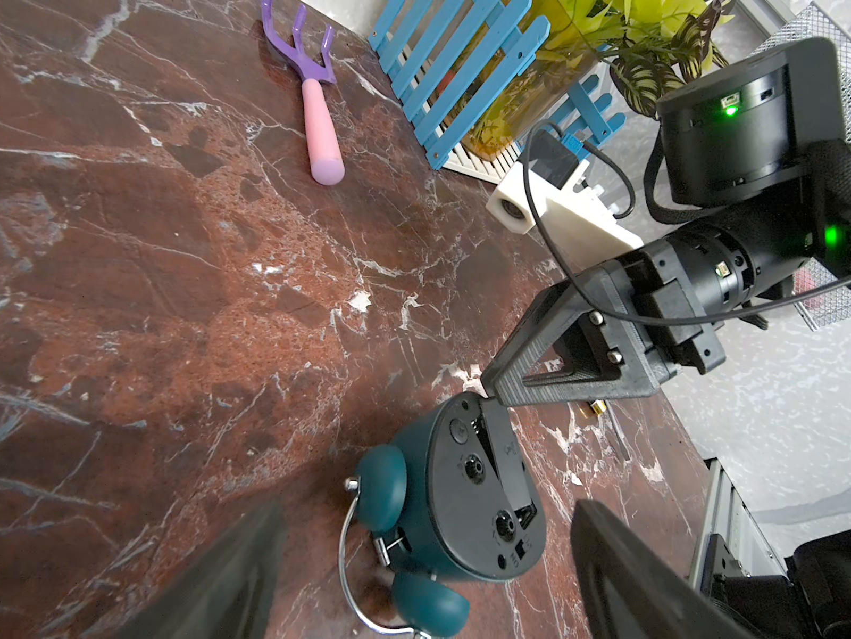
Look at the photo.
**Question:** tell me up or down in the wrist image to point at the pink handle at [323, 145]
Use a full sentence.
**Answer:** Going by the hand-eye camera, the hand must shift toward the pink handle at [323, 145] up.

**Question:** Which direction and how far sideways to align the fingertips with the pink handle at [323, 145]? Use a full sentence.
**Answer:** The TCP must translate sideways to align with the pink handle at [323, 145], by 7.9 centimetres left.

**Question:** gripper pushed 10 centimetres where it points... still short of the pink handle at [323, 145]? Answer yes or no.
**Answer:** Yes.

